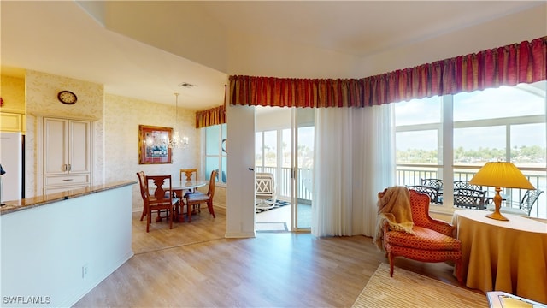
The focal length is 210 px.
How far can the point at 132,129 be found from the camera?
4602 mm

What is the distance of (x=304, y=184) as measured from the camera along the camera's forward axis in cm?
362

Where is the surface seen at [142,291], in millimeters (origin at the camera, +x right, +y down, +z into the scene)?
(-1247, 1304, 1974)

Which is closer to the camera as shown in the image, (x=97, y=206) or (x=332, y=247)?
(x=97, y=206)

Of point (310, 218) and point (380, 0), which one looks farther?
point (310, 218)

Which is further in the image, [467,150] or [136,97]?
[136,97]

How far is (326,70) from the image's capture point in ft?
11.3

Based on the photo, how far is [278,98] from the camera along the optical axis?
3258 mm

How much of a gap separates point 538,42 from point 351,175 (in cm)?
250

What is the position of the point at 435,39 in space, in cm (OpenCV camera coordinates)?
(225, -158, 288)

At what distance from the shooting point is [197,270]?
2334 millimetres

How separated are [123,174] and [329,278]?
4.54 m

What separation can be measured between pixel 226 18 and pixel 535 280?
4277 millimetres

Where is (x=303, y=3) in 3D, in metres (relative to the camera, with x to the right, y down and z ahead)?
(0.36, -1.78, 2.47)

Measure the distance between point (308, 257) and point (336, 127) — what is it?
1998mm

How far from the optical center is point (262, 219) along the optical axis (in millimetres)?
4234

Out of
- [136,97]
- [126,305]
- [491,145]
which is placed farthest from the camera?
[136,97]

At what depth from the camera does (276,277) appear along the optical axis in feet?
7.23

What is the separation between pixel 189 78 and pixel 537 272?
4.52m

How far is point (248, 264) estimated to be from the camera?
8.07 ft

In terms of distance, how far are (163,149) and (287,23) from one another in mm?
3994

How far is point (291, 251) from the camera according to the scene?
2.80 m

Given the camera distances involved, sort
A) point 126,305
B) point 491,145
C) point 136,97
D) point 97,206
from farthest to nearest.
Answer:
point 136,97
point 491,145
point 97,206
point 126,305
